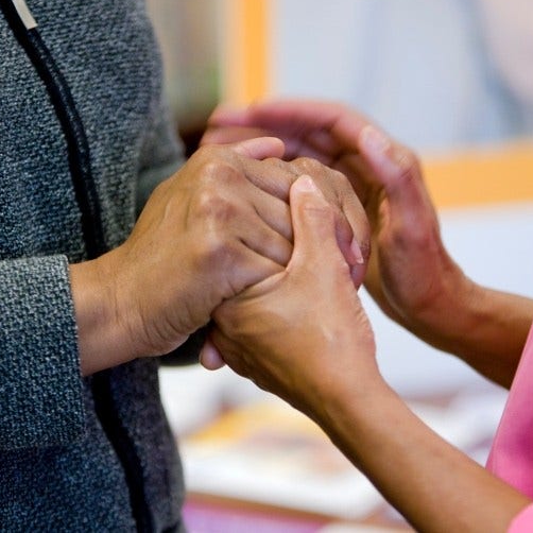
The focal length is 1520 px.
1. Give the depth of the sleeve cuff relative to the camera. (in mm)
979mm
